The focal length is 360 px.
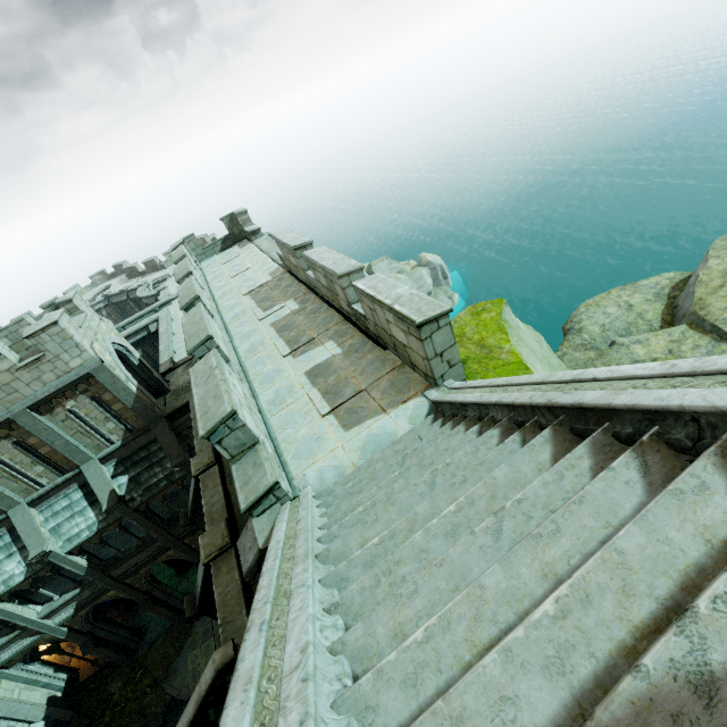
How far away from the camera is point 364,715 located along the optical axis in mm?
1602

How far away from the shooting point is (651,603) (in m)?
1.36

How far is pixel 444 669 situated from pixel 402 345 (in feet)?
16.3

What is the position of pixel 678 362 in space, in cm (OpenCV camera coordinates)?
(201, 0, 232)

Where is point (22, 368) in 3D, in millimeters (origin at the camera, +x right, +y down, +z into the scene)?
(-12567, 188, 13383)

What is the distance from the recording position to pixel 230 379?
6.40 meters

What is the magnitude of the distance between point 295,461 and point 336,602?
12.0 feet

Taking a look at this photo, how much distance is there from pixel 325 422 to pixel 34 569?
18.0 metres

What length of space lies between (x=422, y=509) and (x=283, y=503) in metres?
3.03

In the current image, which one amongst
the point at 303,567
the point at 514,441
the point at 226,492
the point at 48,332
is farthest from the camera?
the point at 48,332

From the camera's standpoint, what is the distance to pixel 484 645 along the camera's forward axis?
1633mm

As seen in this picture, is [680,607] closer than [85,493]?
Yes

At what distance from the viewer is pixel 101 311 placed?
42625mm

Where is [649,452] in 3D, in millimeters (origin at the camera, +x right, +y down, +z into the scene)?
(1567, 489, 1994)

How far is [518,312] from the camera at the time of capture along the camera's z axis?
52.1m

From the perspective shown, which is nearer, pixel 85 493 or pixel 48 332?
pixel 48 332

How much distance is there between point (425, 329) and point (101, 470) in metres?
17.0

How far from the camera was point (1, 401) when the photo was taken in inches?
532

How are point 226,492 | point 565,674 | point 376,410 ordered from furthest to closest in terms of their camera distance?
point 226,492 > point 376,410 > point 565,674

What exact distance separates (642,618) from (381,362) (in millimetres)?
5847

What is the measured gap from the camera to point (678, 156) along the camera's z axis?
225 ft

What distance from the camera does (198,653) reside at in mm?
19156

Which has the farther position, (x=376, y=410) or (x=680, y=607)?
(x=376, y=410)
